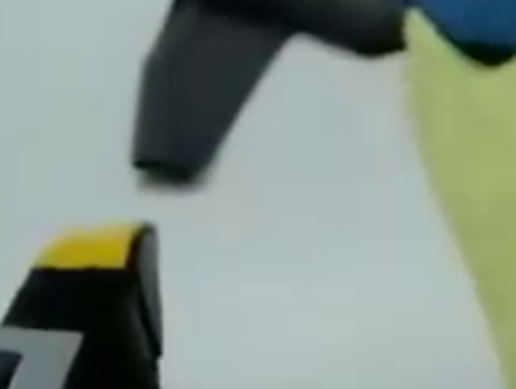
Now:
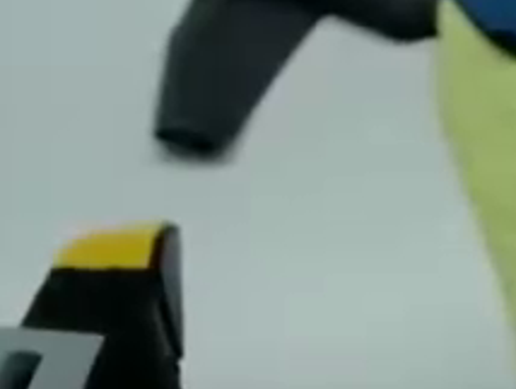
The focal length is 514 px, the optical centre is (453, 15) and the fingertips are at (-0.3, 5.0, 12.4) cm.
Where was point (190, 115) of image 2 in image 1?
[166, 143]
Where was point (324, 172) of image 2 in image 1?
[299, 192]
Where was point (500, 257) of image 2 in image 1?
[476, 265]
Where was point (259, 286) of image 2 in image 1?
[239, 305]
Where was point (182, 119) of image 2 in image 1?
[157, 147]
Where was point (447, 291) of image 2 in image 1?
[425, 302]
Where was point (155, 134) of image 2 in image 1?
[132, 163]
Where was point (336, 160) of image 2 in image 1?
[310, 180]
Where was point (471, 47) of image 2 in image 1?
[440, 58]
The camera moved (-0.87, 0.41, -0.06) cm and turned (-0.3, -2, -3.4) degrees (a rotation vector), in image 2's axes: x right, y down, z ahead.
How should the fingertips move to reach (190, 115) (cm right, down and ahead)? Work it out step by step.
In image 1: (166, 143)
Lens distortion: too large to triangulate
Estimated depth ≈ 24.2 cm
Right of the camera ≈ -13.8 cm
Down from the camera ≈ 5.3 cm
Offset = (right, down, depth) - fingertips = (-13.8, 5.3, 24.2) - (-0.3, 5.0, 12.4) = (-13.5, 0.3, 11.8) cm
Between the fingers? no
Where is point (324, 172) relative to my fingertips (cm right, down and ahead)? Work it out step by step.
In image 1: (299, 192)
Lens distortion: too large to triangulate
Estimated depth ≈ 22.7 cm
Right of the camera ≈ -6.0 cm
Down from the camera ≈ 7.3 cm
Offset = (right, down, depth) - fingertips = (-6.0, 7.3, 22.7) - (-0.3, 5.0, 12.4) = (-5.7, 2.3, 10.3) cm
Between the fingers? no
